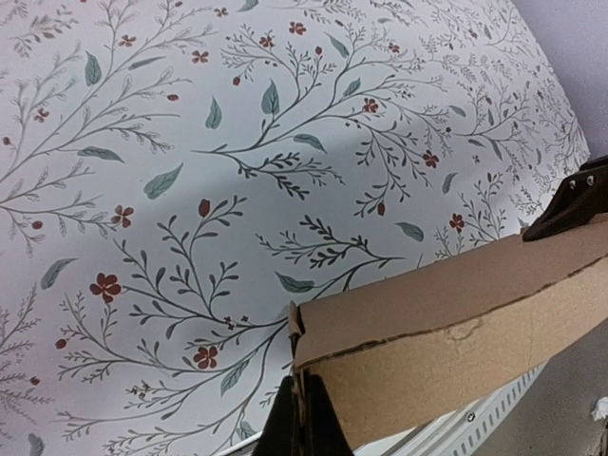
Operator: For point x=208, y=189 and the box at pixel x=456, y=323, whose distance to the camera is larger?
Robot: Point x=208, y=189 lies farther out.
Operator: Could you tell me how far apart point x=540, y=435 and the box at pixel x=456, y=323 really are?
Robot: About 40.9 cm.
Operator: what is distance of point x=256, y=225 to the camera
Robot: I'd say 21.3 cm.
